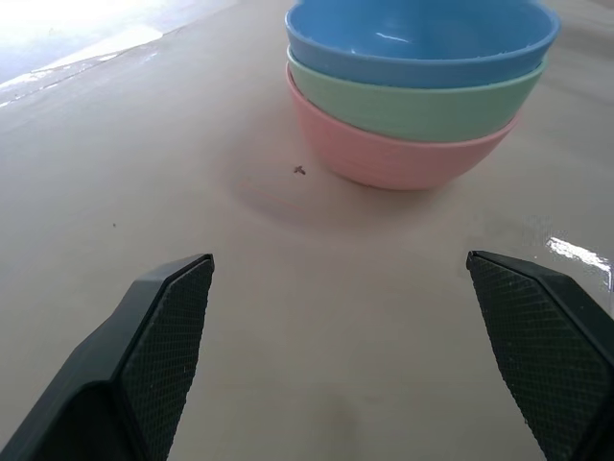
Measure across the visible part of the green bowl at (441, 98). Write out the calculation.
Real size: about 10.0 cm
Endpoints: (300, 92), (521, 102)
Apparent size = sqrt((521 - 300)^2 + (102 - 92)^2) = 221 px
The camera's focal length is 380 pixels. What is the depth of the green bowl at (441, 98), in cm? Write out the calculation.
Distance = focal length * real size / apparent size = 380 * 10.0 / 221 = 17.2 cm
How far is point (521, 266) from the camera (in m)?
0.08
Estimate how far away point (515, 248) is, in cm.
20.2
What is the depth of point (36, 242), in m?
0.19
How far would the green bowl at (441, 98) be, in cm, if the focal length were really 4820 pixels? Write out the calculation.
Distance = focal length * real size / apparent size = 4820 * 10.0 / 221 = 218.1 cm
